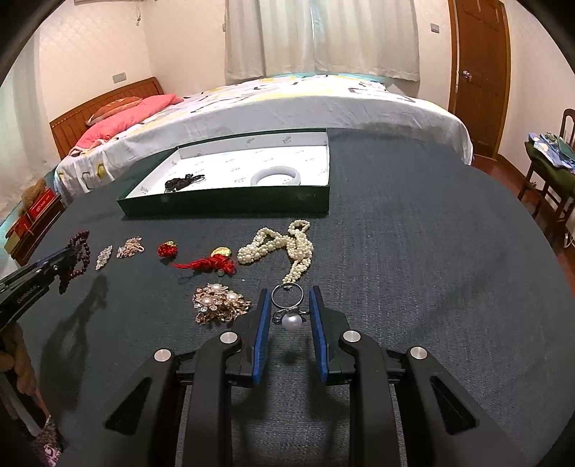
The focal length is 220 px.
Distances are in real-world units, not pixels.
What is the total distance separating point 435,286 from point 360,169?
21.9 cm

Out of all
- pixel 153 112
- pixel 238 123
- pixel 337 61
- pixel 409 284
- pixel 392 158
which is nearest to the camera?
pixel 409 284

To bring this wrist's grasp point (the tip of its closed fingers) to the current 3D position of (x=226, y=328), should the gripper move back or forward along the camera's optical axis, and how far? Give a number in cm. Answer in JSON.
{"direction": "forward", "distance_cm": 2.8}

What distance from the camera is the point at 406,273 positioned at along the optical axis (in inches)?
6.88

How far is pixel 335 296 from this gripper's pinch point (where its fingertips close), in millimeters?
53

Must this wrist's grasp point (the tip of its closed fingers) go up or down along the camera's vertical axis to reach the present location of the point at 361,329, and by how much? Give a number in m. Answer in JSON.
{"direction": "down", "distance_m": 0.029}

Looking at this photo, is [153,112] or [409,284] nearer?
[409,284]

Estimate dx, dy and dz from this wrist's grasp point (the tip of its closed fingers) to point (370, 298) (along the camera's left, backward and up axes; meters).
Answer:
(-0.063, -0.034, -0.010)

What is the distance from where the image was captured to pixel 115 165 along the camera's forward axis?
65.8cm

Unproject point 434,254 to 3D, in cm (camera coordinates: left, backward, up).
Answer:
(-14.3, -18.5, -1.3)

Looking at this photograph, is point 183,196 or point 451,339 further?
point 183,196

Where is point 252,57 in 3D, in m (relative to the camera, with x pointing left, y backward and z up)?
(0.323, -1.372, 1.562)

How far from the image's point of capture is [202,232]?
243mm

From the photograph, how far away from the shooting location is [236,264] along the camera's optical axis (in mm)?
203

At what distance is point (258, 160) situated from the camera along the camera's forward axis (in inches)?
14.25

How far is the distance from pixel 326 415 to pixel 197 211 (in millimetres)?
261

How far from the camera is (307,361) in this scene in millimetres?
135

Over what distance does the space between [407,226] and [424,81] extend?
6.694 feet

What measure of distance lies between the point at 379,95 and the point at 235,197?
57.7 cm

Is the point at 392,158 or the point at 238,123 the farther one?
the point at 238,123

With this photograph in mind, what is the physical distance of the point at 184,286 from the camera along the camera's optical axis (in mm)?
189

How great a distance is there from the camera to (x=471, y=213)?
0.22 metres

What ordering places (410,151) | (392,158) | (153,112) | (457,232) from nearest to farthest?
1. (457,232)
2. (392,158)
3. (410,151)
4. (153,112)

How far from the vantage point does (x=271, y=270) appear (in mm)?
195

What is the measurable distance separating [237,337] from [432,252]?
19.8 cm

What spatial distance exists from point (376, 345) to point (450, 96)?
2342 millimetres

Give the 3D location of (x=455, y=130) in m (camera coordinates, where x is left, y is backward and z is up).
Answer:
(-0.455, -0.423, 0.305)
